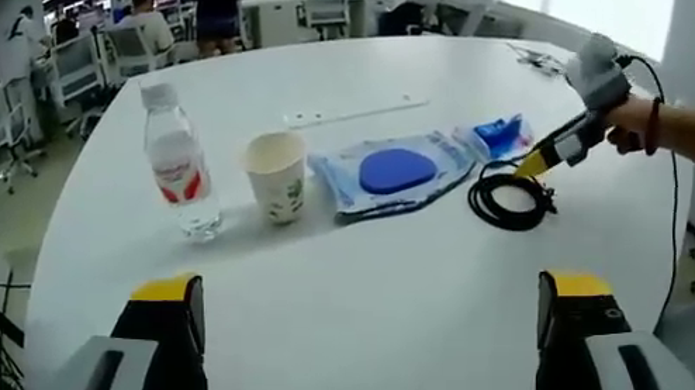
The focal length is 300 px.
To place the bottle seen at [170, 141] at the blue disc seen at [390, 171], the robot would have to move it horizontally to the right in the image.
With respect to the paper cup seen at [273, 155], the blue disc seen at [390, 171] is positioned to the right in the frame.
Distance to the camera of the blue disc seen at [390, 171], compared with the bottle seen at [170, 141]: farther.
